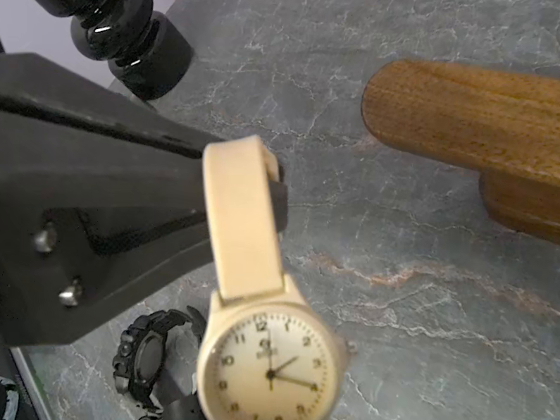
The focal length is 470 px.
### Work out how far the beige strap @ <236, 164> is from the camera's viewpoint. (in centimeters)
10.8 centimeters

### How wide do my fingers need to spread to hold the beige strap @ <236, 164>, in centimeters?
1.5 centimeters

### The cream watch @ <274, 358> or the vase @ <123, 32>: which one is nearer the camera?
the cream watch

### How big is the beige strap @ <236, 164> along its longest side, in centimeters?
3.4 centimeters

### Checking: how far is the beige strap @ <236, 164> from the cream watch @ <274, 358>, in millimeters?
41 millimeters

